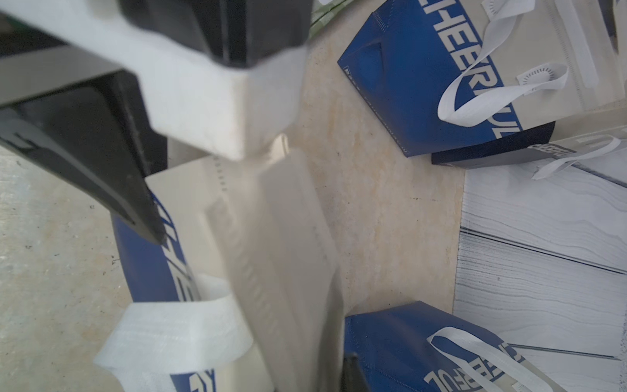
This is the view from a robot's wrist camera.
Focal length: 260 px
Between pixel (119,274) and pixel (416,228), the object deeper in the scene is pixel (416,228).
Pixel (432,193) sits 49.4 cm from the camera.
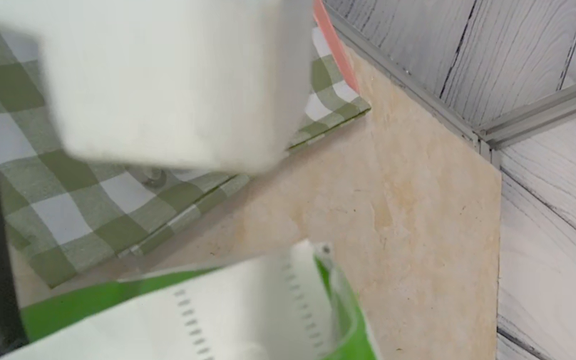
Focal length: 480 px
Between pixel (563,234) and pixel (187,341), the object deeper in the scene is pixel (563,234).
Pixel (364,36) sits 56.7 cm from the camera.
